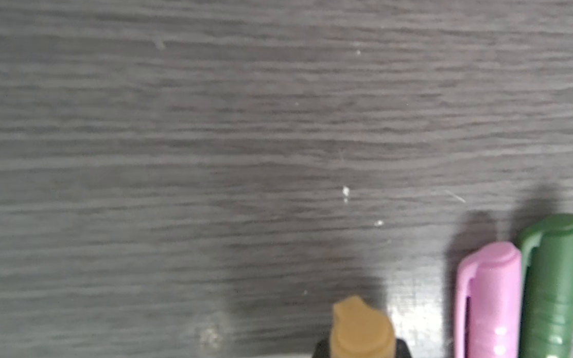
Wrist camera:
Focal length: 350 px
Q: Determine whether the dark green cap at column 550, row 319 is positioned at a distance of less than 0.03 metres from the camera. Return a boolean.
A: false
Q: is the camera less than 0.04 metres away from the tan pen cap at column 359, row 353
Return a boolean.
A: false
Q: Determine whether the pink cap at column 490, row 347 is positioned at a distance of less than 0.18 metres from the camera. Return a boolean.
A: true
Q: From where this photo was taken, how far away is point column 230, row 27? No need to be exact.
A: Approximately 0.09 metres.
Q: distance from camera to point column 186, row 10? No need to be exact.
A: Roughly 0.09 metres.
Q: What distance separates point column 350, row 180 from the camera? No need to be exact.
A: About 0.09 metres.
Q: What's the as-the-crow-flies distance from the tan pen cap at column 359, row 353 to the pink cap at column 490, row 347? No need to be exact.
A: Somewhere around 0.05 metres.
